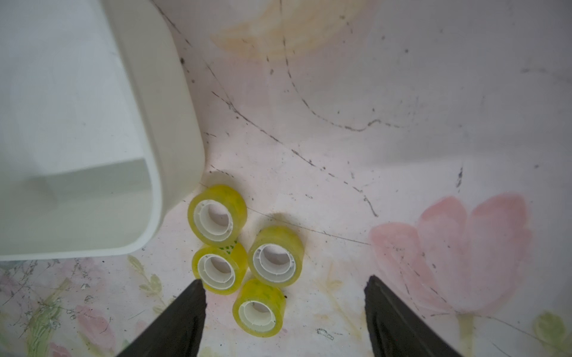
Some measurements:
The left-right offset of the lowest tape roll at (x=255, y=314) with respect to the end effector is three centimetres left.
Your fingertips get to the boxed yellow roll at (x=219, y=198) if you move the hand five centimetres left, zero centimetres up and seven centimetres forward.
